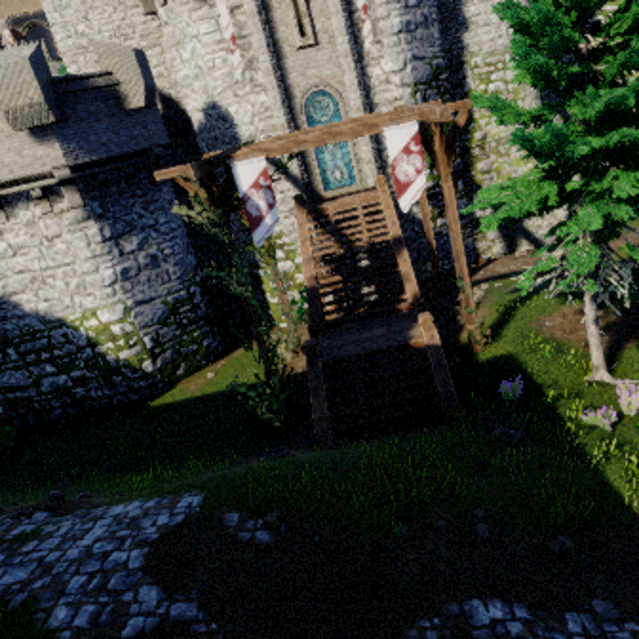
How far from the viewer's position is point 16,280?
73.2 ft

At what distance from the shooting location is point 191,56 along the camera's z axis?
80.2 feet

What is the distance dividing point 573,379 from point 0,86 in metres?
18.2

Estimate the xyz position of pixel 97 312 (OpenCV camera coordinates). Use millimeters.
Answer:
(-7661, -168, 22599)

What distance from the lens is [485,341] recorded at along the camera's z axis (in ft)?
53.9

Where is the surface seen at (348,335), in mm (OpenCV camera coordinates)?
(905, 492, 17054)

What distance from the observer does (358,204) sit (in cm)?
2161

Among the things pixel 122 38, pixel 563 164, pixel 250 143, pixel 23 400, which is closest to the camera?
pixel 563 164

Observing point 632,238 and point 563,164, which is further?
point 632,238

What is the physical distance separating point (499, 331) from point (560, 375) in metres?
3.02

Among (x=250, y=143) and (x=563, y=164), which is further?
(x=250, y=143)

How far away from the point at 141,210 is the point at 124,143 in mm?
2319

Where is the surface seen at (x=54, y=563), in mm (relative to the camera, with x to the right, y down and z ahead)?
(-3803, 3591, 9283)

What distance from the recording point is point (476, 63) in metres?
26.4

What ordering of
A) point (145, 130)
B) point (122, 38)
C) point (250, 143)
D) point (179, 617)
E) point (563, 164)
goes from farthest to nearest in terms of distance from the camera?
point (122, 38), point (145, 130), point (250, 143), point (563, 164), point (179, 617)

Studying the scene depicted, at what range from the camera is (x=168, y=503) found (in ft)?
34.9

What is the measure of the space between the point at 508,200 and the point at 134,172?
14.0m

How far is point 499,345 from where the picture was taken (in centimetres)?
1650

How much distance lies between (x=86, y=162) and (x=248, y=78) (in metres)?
6.87

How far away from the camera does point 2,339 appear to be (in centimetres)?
2300

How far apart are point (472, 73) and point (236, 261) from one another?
654 inches

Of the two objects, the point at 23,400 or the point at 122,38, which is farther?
the point at 122,38

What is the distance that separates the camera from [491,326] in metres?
17.9
